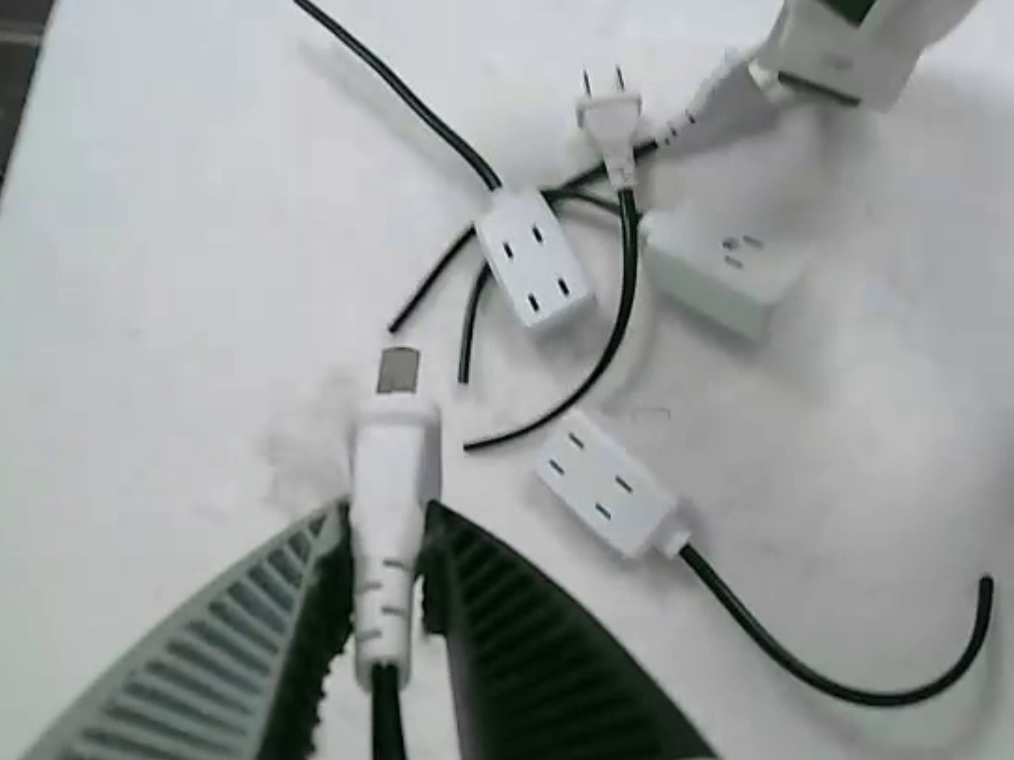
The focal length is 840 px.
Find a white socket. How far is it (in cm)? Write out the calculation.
Pixel: (611, 482)
Endpoints: (551, 436), (675, 554)
Size in pixels = √((675 − 551)² + (554 − 436)²) = 171 px
Physical size ≈ 6.0 cm
Distance = focal length × physical size / size in pixels = 840 × 6.0 / 171 = 29.5 cm
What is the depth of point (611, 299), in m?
0.32
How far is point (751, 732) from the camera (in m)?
0.28
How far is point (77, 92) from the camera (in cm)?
45.1
